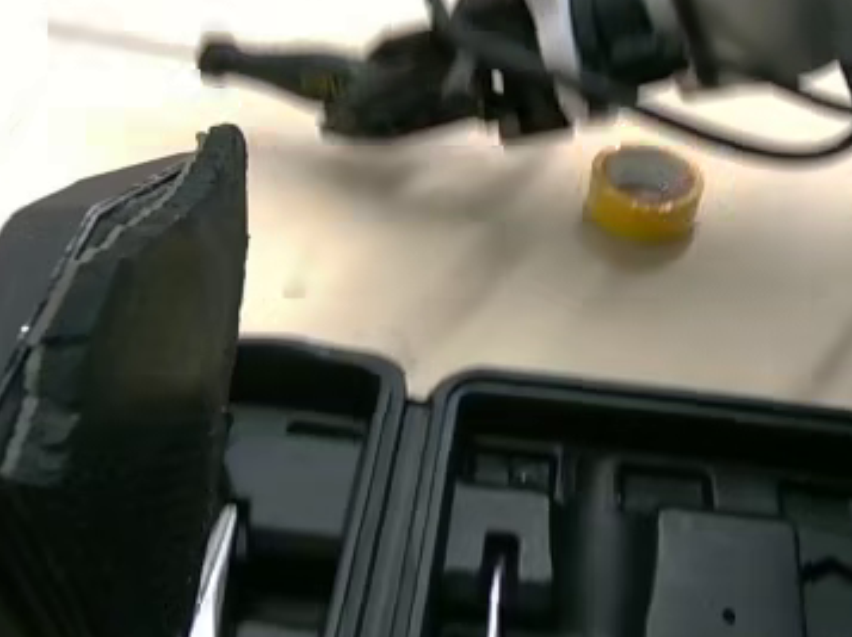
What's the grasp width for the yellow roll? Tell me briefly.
Something like 0.047 meters.
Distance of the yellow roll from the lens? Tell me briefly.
It's 0.383 meters away.
